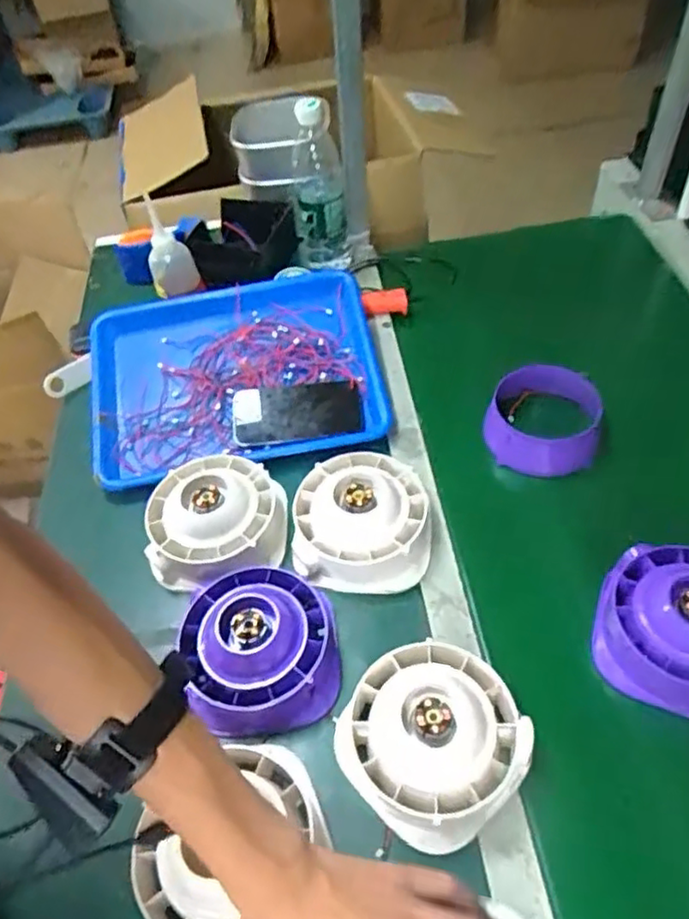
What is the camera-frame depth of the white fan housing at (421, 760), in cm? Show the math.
Edge pixels: (363, 673), (501, 810)
Physical size across the view ~ 15.1 cm
Apparent size = sqrt((501 - 363)**2 + (810 - 673)**2) = 194 px
Focal length ~ 660 px
Distance from the camera = focal length * physical size / apparent size = 660 * 15.1 / 194 = 51.4 cm
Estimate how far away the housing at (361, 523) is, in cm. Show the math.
Edge pixels: (361, 451), (361, 594)
Physical size across the view ~ 14.2 cm
Apparent size = 594 - 451 = 143 px
Distance from the camera = focal length * physical size / apparent size = 660 * 14.2 / 143 = 65.5 cm
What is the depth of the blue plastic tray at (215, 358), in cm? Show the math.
Edge pixels: (91, 407), (375, 348)
Physical size across the view ~ 34.7 cm
Apparent size = sqrt((375 - 91)**2 + (407 - 348)**2) = 290 px
Distance from the camera = focal length * physical size / apparent size = 660 * 34.7 / 290 = 79.0 cm
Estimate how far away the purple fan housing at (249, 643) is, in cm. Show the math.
Edge pixels: (259, 567), (259, 737)
Physical size across the view ~ 14.9 cm
Apparent size = 737 - 567 = 170 px
Distance from the camera = focal length * physical size / apparent size = 660 * 14.9 / 170 = 57.8 cm
